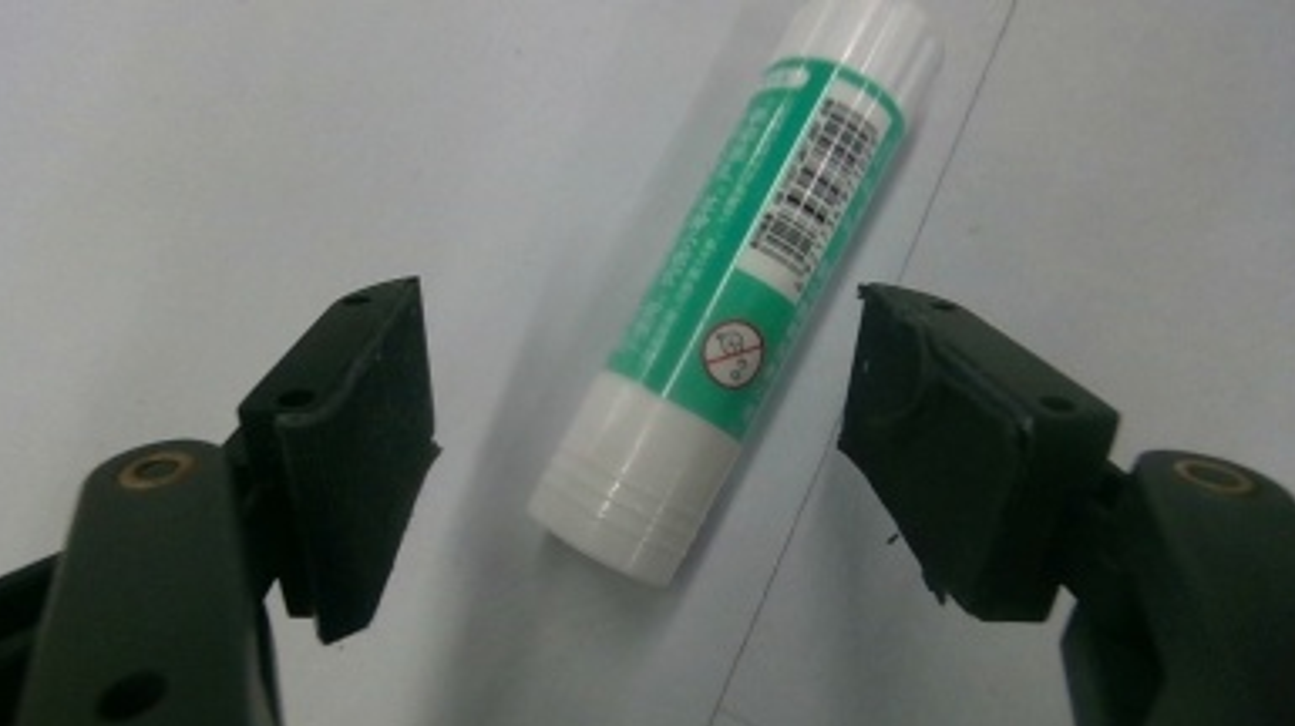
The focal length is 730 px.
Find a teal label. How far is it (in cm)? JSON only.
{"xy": [778, 210], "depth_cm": 10.8}
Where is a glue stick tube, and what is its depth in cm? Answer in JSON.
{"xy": [634, 478], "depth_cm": 10.7}
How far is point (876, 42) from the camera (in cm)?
11.0
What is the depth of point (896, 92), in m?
0.111
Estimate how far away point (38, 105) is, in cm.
14.5
